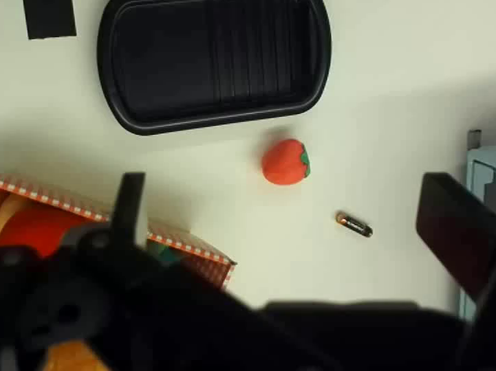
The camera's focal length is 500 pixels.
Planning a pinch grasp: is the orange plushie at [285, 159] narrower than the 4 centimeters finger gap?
No.
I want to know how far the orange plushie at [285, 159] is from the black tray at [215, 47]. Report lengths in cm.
14.7
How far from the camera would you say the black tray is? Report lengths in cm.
55.6
